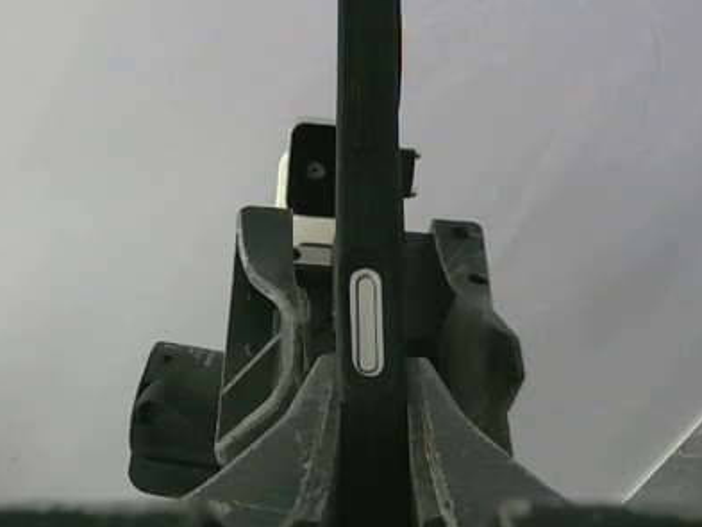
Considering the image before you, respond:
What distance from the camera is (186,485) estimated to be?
335 millimetres

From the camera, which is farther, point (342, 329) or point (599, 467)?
point (599, 467)

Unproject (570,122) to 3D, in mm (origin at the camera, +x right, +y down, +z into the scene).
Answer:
(177, -113, 554)

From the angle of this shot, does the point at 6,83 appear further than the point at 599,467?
No

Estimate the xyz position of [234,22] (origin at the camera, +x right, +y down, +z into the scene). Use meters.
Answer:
(-0.091, -0.190, 0.558)

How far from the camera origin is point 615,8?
528mm

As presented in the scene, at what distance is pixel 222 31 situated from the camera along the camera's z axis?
0.560 metres

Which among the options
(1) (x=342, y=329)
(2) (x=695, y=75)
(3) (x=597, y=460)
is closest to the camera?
(1) (x=342, y=329)

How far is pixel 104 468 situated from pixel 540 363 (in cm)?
42.1

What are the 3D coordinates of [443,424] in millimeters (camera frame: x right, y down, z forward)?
(14, 24, 102)

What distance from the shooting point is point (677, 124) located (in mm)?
544

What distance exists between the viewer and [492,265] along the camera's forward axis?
591 mm

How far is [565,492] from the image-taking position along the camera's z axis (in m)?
0.637

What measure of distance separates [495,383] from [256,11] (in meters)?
0.450

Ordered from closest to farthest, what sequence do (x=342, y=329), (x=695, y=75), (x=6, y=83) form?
(x=342, y=329)
(x=695, y=75)
(x=6, y=83)

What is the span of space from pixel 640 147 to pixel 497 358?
434 millimetres

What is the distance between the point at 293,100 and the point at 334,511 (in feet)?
1.719

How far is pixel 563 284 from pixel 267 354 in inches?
16.37

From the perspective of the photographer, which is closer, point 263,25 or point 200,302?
point 263,25

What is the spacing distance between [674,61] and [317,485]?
0.551 metres

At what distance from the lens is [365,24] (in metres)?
0.138

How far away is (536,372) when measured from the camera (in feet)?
2.007

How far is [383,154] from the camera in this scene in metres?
0.127
